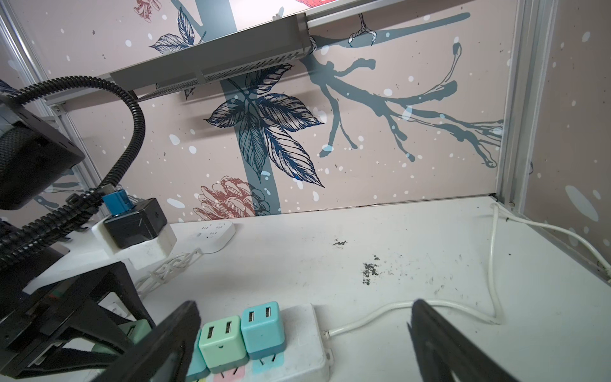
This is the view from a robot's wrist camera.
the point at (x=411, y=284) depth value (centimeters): 31.8
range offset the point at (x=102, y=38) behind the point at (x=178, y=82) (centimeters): 15.6
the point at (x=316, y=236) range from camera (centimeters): 47.4
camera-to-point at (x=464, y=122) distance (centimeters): 48.3
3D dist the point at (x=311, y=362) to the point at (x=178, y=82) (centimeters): 48.4
